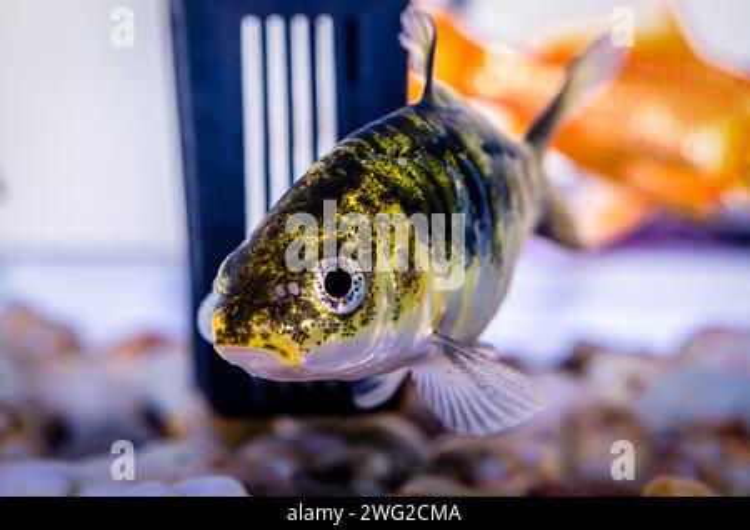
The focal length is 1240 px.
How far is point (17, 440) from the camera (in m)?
0.294
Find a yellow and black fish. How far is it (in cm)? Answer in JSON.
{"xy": [385, 270], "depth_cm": 19.9}
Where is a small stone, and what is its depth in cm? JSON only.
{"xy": [677, 487], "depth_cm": 26.5}
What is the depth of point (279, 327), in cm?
19.2
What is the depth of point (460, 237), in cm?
21.3
